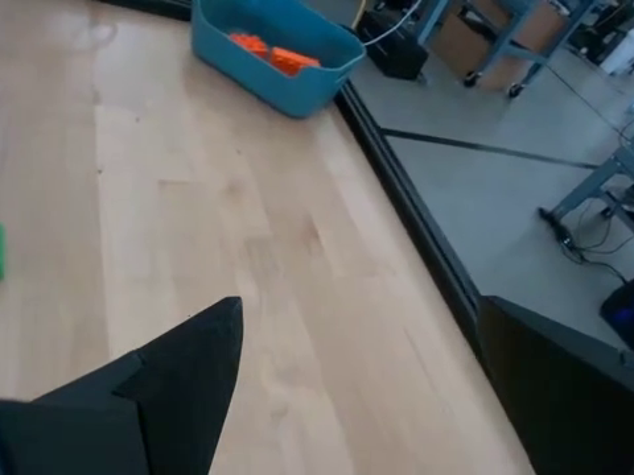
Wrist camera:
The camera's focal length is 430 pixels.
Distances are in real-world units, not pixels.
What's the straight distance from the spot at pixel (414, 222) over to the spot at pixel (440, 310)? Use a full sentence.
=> distance from the spot at pixel (414, 222) to the spot at pixel (440, 310) is roughly 0.10 m
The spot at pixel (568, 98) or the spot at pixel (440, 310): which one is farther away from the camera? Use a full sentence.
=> Between the spot at pixel (568, 98) and the spot at pixel (440, 310), the object deeper in the scene is the spot at pixel (568, 98).
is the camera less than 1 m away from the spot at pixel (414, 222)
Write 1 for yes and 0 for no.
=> 1
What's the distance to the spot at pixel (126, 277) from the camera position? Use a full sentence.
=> The range from the camera to the spot at pixel (126, 277) is 0.30 m.
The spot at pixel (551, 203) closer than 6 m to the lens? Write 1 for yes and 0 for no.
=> 1
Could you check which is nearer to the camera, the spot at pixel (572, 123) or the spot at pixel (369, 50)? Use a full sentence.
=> In this photo, of the spot at pixel (572, 123) and the spot at pixel (369, 50), the one closer to the camera is the spot at pixel (369, 50).
